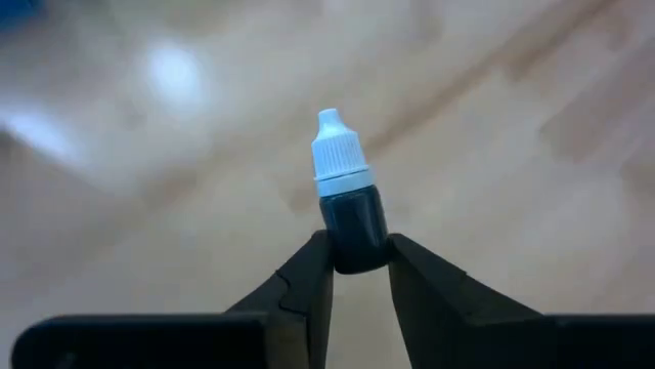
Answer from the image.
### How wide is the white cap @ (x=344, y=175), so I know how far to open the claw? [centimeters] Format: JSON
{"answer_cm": 1.4}

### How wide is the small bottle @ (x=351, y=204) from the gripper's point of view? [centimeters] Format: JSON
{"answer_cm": 1.6}

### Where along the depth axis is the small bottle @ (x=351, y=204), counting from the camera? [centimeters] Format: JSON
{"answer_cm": 9.3}

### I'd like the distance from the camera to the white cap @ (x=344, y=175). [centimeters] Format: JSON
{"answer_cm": 9.5}

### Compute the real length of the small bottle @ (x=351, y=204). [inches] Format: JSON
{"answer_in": 2.0}

